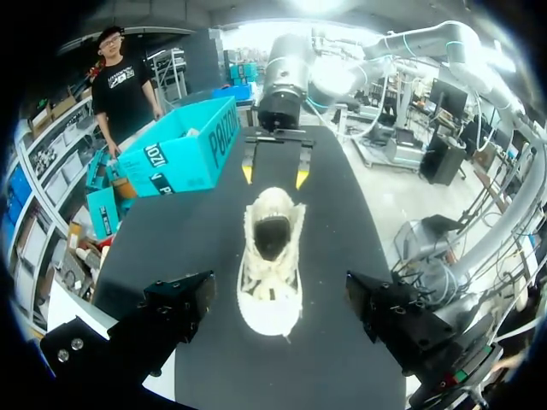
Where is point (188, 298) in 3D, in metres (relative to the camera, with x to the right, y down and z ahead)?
(-0.042, 0.041, 0.070)

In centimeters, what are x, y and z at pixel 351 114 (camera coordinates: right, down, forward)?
(121.3, -155.5, 249.2)

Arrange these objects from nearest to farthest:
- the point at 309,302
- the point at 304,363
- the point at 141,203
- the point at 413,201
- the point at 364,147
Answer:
the point at 304,363 → the point at 309,302 → the point at 141,203 → the point at 413,201 → the point at 364,147

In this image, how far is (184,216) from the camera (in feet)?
1.284

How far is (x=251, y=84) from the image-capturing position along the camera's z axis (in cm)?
149.6

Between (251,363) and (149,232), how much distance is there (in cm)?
36.7

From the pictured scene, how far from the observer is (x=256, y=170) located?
49.6 cm

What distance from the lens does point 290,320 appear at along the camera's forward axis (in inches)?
8.21

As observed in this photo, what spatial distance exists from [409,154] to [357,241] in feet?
5.986

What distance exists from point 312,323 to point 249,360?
0.372ft

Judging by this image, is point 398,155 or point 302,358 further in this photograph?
point 398,155

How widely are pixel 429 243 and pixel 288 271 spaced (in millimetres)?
985

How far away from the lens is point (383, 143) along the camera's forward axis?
183.1 centimetres

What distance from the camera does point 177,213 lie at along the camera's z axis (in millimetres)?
400

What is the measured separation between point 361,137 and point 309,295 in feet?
7.352

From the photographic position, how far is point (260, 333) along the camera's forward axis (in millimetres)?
228

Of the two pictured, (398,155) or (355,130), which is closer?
(398,155)

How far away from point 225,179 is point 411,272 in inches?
43.10

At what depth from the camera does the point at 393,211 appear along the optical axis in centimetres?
127.2

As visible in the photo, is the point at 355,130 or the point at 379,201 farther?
the point at 355,130

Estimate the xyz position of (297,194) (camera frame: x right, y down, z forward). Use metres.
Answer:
(0.048, -0.036, 0.425)

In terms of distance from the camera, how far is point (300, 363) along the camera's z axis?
193 mm

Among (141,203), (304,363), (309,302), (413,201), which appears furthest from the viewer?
(413,201)
